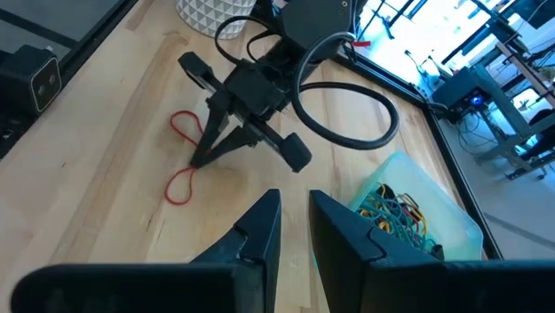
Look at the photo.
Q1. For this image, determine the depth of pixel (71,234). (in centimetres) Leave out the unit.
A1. 24.1

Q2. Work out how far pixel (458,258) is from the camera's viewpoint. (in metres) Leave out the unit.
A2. 0.460

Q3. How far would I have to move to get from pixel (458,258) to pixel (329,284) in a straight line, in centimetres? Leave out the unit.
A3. 47.8

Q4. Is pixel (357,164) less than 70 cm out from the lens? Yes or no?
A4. Yes

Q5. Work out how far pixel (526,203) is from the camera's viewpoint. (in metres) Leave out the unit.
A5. 3.033

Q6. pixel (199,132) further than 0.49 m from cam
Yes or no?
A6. No

